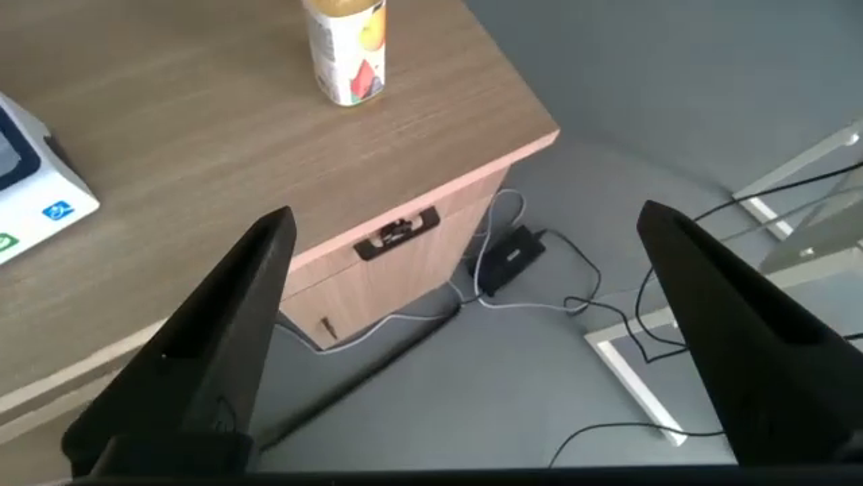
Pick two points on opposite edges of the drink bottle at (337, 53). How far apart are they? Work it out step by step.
True span: about 6.4 cm
Endpoints: (312, 53), (384, 53)
Apparent span = 384 - 312 = 72 px
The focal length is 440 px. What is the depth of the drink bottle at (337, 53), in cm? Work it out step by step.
Depth = focal length * true span / apparent span = 440 * 6.4 / 72 = 39.1 cm
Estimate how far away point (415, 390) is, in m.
1.064
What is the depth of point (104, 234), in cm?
37.9
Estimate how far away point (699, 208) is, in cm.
136.5
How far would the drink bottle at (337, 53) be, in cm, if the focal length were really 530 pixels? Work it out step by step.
Depth = focal length * true span / apparent span = 530 * 6.4 / 72 = 47.1 cm
